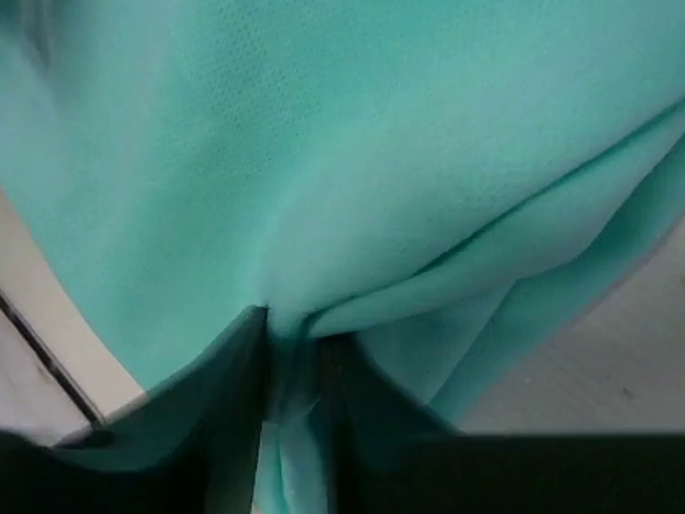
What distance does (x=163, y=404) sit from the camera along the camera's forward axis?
8.7 centimetres

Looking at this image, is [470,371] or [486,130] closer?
[486,130]

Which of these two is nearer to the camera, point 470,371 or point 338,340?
point 338,340

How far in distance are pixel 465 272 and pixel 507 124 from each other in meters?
0.028

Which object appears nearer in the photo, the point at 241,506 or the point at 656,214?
the point at 241,506

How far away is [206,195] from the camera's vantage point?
0.160 metres

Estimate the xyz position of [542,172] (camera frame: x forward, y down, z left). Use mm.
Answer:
(108, -14, -33)

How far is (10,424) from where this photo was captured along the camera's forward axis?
52.2cm

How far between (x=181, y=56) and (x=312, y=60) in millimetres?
32

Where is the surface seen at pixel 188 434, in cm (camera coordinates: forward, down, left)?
(7.5, 2.1, 1.8)

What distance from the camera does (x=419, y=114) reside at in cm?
12.1

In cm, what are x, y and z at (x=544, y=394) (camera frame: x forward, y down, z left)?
(16.1, 3.4, -5.0)

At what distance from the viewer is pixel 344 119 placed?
5.34 inches

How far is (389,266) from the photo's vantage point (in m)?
0.121

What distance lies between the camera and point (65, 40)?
0.584 ft

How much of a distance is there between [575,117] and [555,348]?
6.8 cm

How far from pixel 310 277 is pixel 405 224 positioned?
23 mm

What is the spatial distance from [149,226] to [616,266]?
0.114 metres

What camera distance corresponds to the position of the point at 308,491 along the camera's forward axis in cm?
15.4

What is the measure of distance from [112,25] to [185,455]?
135 millimetres

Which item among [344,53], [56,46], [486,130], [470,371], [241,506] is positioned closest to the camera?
[241,506]

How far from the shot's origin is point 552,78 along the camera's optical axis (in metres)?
0.105

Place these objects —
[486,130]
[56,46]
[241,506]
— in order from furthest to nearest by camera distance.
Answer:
1. [56,46]
2. [486,130]
3. [241,506]
